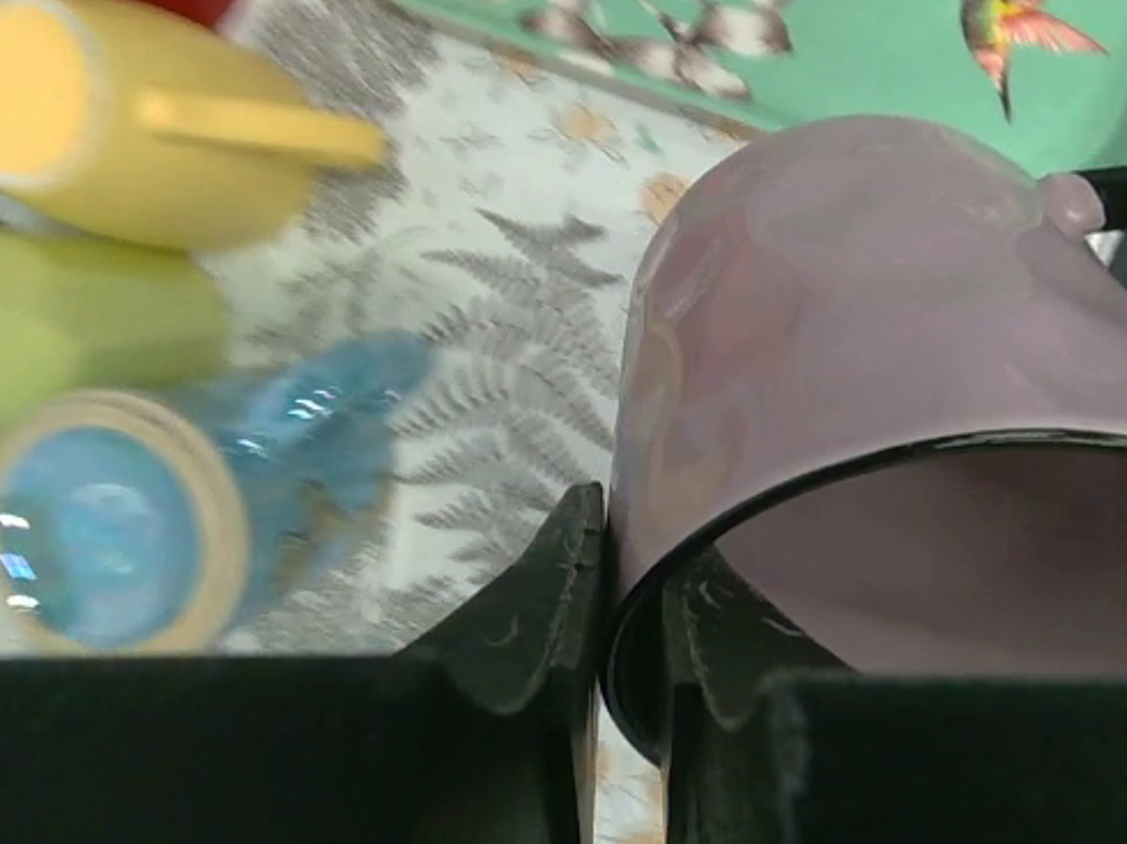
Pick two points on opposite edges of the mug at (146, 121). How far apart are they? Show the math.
Actual size ~ 7.5 cm
Endpoints: (107, 235), (183, 18)
Size in the image = sqrt((183 - 107)**2 + (235 - 18)**2) = 230 px
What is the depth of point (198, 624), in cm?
24.8
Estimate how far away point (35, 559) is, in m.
0.253
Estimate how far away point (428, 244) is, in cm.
34.7
